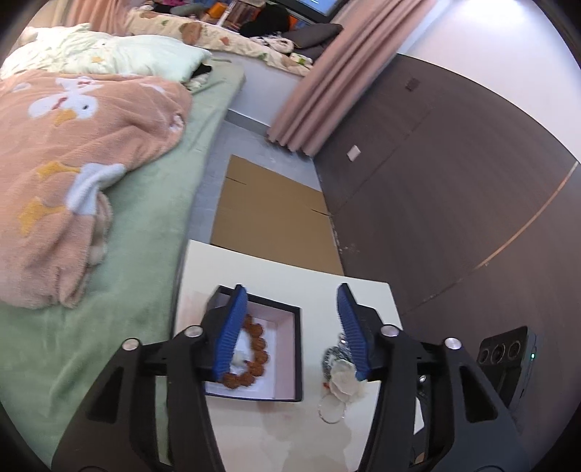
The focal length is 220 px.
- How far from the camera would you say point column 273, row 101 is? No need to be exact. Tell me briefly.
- The camera sees point column 273, row 101 at a depth of 147 centimetres.
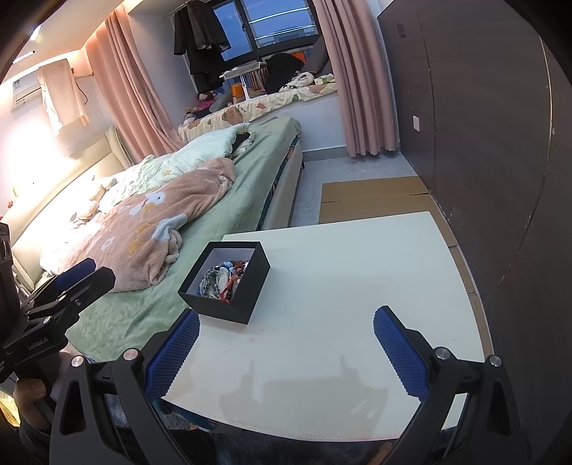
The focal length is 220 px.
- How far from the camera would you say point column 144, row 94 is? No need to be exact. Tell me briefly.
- The camera sees point column 144, row 94 at a depth of 141 centimetres.
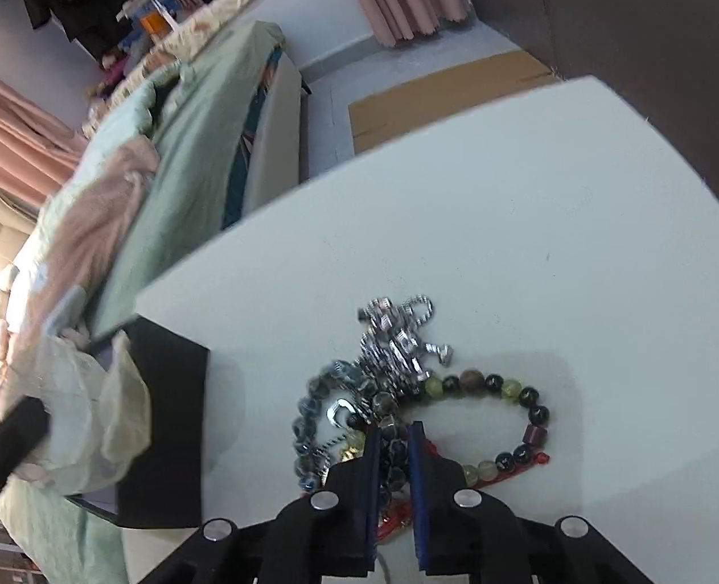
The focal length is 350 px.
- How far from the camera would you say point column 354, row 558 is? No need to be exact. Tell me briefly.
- The camera sees point column 354, row 558 at a depth of 6 centimetres.
